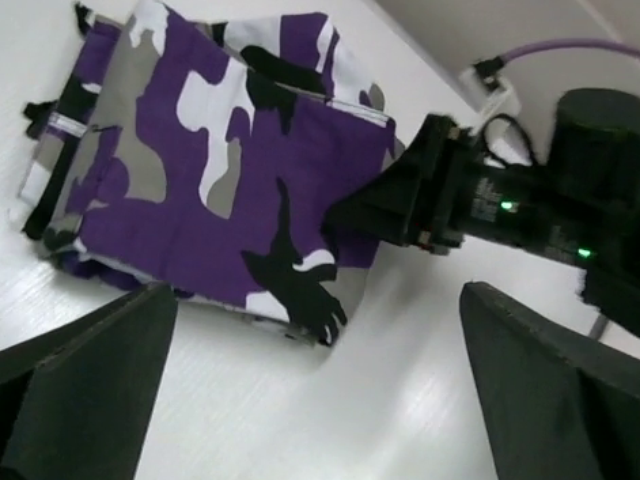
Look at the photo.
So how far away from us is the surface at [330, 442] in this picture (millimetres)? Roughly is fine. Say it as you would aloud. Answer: four hundred thirty-one millimetres
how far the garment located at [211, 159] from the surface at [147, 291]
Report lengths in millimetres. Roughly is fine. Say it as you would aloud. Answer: two hundred seventy-four millimetres
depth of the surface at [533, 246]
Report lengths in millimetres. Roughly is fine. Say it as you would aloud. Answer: three hundred fifty-two millimetres
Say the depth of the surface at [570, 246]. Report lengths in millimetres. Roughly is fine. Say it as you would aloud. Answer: three hundred thirty-four millimetres
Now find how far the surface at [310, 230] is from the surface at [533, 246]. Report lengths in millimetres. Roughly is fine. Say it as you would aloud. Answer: one hundred sixty-five millimetres
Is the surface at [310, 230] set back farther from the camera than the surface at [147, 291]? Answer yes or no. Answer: yes
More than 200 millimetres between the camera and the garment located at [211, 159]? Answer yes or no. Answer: yes
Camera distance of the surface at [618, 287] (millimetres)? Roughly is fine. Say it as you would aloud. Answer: three hundred eight millimetres
